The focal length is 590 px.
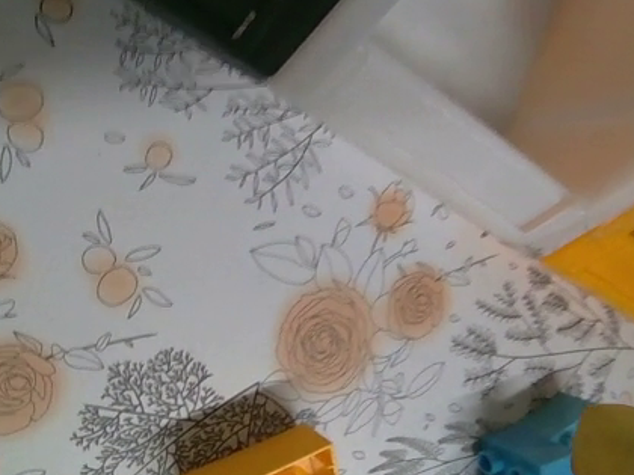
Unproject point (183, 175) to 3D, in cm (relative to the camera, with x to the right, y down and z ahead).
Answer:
(-4.3, -2.0, 18.6)

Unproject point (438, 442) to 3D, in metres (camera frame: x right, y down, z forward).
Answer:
(0.048, 0.083, 0.243)

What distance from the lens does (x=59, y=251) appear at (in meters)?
0.169

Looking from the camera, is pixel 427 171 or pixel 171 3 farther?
pixel 427 171

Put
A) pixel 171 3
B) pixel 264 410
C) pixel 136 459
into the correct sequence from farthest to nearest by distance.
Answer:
1. pixel 264 410
2. pixel 136 459
3. pixel 171 3

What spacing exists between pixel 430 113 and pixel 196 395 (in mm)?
116

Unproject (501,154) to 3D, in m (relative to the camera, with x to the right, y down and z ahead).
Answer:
(0.059, -0.027, 0.191)

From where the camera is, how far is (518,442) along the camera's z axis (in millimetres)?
245

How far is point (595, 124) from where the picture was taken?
224 mm

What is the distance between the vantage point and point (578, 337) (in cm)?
28.1

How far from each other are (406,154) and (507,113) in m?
0.084

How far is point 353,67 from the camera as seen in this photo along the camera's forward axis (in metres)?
0.162

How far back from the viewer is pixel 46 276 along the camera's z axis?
0.168m

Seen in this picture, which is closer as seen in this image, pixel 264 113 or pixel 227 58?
pixel 227 58

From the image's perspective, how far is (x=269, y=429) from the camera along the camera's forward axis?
0.206 meters

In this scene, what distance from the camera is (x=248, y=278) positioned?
199 millimetres

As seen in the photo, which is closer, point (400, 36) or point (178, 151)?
point (178, 151)

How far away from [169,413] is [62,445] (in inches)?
1.31

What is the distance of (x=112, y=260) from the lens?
0.579ft

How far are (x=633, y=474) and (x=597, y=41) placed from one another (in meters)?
0.213

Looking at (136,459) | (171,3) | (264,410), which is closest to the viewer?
(171,3)

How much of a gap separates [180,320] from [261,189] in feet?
0.169

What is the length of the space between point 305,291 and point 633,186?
0.113 metres
